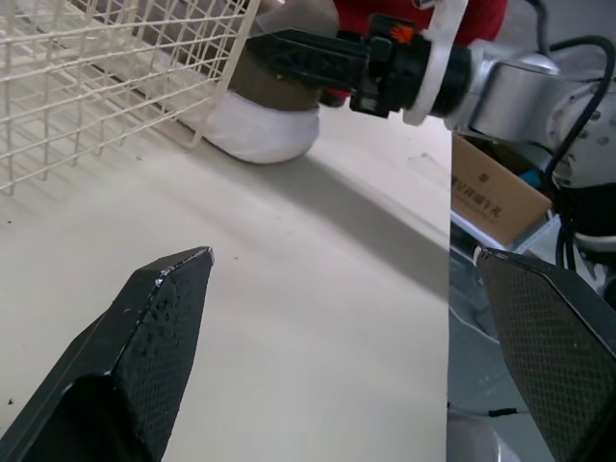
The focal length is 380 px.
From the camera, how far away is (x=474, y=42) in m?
0.232

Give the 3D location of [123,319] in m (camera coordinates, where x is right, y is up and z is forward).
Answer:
(-0.032, -0.015, 0.063)

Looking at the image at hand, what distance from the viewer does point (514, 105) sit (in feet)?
0.744

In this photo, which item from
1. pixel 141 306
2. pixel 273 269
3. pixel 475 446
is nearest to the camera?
pixel 141 306

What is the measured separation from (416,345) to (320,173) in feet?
0.433

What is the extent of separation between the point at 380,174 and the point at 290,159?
9.8cm

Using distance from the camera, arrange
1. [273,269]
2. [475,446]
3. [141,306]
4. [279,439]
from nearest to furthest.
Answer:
1. [141,306]
2. [279,439]
3. [273,269]
4. [475,446]

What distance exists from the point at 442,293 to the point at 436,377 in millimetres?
70

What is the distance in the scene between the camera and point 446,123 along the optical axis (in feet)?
0.812

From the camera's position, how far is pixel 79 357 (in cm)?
5.8

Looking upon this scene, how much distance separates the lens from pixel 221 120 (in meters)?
0.222

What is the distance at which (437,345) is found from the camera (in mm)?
211

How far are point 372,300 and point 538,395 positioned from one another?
13.6 centimetres

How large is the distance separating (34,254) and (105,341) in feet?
0.334

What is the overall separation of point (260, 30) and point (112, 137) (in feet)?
0.312

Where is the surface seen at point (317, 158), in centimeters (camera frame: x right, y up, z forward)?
(0.4, 5.3, 28.4)

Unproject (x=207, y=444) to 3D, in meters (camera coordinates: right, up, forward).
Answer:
(-0.033, -0.068, 0.118)

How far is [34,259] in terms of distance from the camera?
0.134 m

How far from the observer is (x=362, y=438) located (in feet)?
0.487

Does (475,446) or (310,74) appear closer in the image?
(310,74)

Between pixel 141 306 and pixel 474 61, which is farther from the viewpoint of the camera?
pixel 474 61

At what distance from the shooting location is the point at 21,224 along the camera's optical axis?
140 mm
